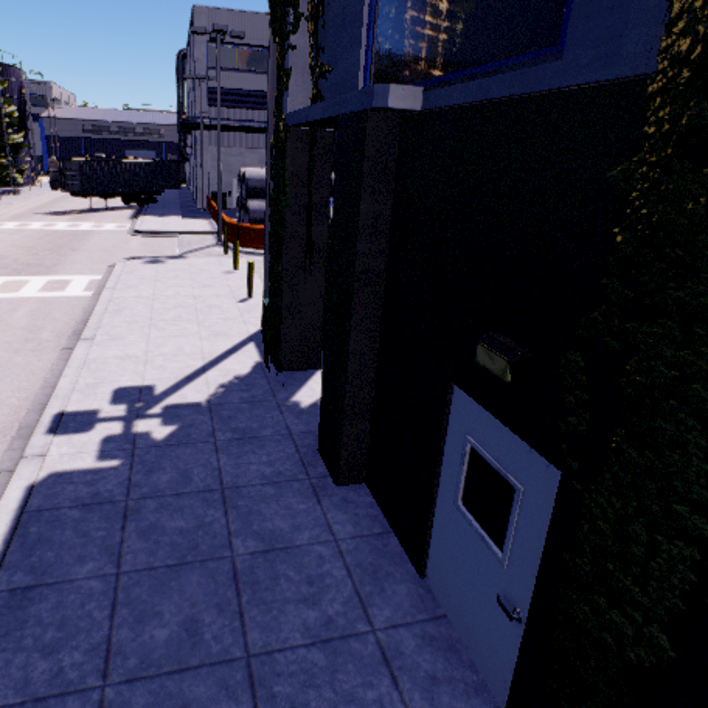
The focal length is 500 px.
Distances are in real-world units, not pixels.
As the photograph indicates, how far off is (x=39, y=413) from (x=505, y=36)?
9.05 m

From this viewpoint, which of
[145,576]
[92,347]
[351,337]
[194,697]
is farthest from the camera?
[92,347]

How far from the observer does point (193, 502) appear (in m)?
6.59

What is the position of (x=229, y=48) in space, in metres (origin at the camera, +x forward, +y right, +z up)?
(36.84, -9.91, 24.11)

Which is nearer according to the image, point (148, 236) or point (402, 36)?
point (402, 36)

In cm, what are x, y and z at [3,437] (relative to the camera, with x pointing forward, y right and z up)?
(792, -589, -139)

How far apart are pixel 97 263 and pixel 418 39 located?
61.4 ft

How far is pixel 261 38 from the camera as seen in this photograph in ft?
122

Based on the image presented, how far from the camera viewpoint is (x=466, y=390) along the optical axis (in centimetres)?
470

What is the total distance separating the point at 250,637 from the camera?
4.93 m

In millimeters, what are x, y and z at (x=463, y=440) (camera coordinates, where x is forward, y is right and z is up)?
(4902, 1010, -798)

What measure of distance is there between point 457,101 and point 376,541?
4.98 m

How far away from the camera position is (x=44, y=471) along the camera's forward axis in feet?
22.4

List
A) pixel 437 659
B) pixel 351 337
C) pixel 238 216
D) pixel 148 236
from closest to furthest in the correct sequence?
pixel 437 659, pixel 351 337, pixel 148 236, pixel 238 216

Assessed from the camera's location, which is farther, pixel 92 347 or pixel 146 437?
pixel 92 347

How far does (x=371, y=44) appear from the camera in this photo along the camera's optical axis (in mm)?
6388

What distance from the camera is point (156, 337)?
11.9m

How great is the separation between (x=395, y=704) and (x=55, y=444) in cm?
597

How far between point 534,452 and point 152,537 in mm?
4503

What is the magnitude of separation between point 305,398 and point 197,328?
15.5 feet

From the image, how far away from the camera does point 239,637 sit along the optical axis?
4912 millimetres

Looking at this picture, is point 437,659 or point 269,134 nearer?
point 437,659

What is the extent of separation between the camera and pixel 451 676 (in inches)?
191
